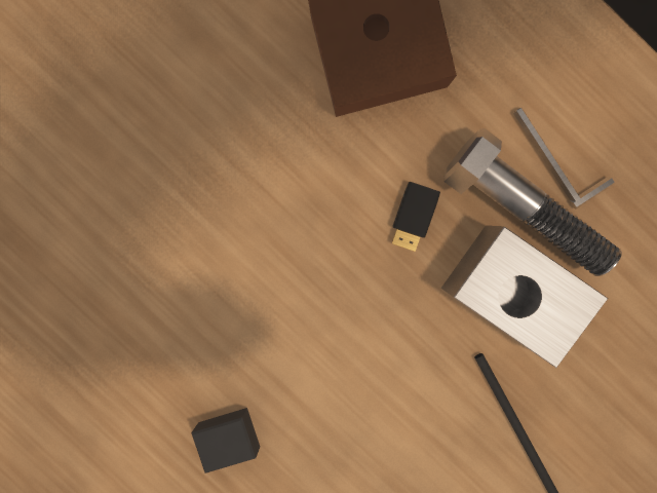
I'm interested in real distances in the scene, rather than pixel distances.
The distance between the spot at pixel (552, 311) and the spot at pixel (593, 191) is 7.7 centimetres.
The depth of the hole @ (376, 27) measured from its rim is 0.6 centimetres.
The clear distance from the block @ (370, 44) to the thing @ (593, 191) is 4.0 centimetres.
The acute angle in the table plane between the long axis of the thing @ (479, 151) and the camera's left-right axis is 37 degrees.
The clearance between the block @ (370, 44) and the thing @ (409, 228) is 4.7 centimetres.
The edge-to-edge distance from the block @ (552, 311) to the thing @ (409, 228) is 2.6 centimetres.
